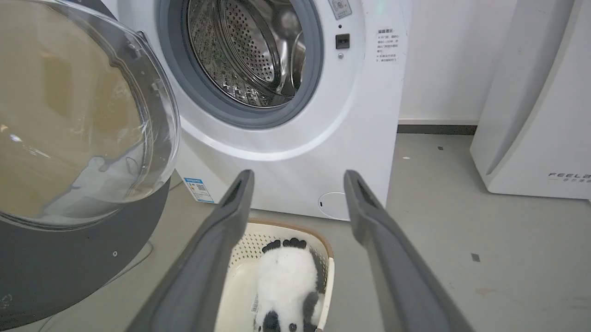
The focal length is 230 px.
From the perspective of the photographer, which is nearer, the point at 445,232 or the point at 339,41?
the point at 339,41

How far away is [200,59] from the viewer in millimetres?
568

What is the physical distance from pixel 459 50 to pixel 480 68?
3.79 inches

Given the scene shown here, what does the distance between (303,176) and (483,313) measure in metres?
0.473

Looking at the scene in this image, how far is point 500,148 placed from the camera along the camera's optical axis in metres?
0.590

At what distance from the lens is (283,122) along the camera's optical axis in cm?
49.9

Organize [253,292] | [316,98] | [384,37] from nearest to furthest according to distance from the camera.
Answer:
[384,37]
[316,98]
[253,292]

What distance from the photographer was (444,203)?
0.662 meters

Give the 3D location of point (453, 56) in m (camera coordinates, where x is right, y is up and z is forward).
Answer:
(0.527, 0.356, 0.737)

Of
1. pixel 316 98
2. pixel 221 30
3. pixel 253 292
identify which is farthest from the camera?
pixel 221 30

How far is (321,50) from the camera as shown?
390 mm

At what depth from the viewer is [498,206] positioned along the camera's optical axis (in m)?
0.621

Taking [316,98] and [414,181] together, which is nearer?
[316,98]

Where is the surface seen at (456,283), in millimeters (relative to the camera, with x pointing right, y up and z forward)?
(364, -270, 494)

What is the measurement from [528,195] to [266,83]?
893mm

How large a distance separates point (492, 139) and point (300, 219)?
59.5 centimetres

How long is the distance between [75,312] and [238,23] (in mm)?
960

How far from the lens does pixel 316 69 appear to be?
40.7cm

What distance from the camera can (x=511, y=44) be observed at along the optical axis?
0.526 meters

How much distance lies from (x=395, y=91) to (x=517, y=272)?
508mm

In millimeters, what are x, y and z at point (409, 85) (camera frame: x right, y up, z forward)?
(428, 288, 836)

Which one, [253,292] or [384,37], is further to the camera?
[253,292]

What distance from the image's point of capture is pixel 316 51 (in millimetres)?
388
